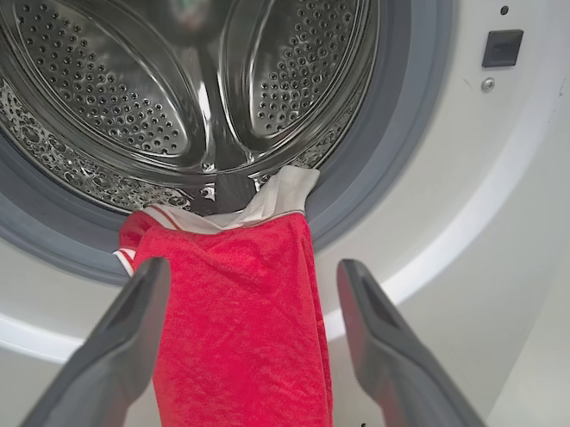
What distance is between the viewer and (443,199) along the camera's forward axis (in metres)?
0.30

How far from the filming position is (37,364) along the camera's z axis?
1.028 ft

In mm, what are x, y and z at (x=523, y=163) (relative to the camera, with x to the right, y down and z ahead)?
(157, -32, 287)

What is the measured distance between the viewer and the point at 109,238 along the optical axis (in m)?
0.31

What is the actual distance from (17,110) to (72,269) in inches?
4.84

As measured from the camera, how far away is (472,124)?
0.28 metres

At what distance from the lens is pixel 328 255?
323mm

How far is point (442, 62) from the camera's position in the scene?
10.01 inches

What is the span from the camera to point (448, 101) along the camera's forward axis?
0.883 feet

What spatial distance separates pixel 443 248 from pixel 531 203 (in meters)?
0.07

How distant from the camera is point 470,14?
0.787 ft

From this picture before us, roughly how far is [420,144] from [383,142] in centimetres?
2.7

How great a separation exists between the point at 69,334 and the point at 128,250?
9.5 cm

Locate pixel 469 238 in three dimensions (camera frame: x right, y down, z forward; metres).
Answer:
(0.139, 0.020, 0.327)
